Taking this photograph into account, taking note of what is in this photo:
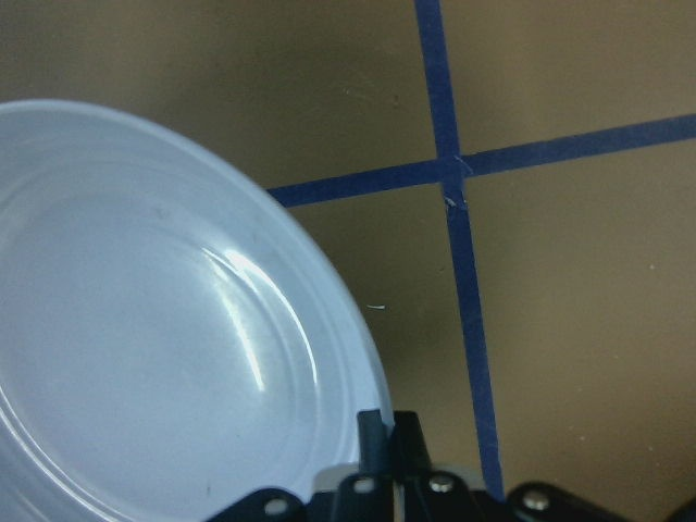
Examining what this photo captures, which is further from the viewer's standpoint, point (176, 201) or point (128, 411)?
point (128, 411)

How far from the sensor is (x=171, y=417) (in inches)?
7.91

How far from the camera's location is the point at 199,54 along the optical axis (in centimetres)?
22.1

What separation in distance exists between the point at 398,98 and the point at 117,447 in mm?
186

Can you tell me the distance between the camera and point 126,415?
203mm

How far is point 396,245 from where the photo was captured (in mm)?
234

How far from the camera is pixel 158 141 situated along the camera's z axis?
0.165m

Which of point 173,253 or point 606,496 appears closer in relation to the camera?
point 173,253

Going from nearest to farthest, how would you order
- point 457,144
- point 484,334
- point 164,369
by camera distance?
point 164,369 → point 457,144 → point 484,334

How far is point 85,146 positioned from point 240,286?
0.228 feet

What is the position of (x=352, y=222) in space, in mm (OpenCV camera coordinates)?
(1, -18, 233)

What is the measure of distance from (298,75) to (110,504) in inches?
7.80

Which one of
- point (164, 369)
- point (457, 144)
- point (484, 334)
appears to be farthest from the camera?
point (484, 334)

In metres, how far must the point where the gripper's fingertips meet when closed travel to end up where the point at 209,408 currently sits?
0.078

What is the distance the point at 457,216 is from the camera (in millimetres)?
227

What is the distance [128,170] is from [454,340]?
0.160 meters

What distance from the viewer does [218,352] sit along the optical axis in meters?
0.194

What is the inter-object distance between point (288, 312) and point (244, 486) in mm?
78

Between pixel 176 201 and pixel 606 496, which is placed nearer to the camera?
pixel 176 201

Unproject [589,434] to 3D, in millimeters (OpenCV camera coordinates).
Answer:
(118, 85, 248)

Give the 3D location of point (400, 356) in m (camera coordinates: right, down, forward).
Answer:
(0.025, 0.047, 0.248)

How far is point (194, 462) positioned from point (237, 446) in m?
0.020

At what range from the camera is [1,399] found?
202 mm

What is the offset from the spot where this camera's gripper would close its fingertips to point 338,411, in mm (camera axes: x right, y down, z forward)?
(-16, -3, 23)

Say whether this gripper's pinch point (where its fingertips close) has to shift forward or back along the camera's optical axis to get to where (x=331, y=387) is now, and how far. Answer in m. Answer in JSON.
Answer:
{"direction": "forward", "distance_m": 0.024}

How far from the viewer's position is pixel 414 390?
0.829 ft

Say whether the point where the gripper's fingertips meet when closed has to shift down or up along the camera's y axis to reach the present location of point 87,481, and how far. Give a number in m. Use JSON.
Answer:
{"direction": "down", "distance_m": 0.034}
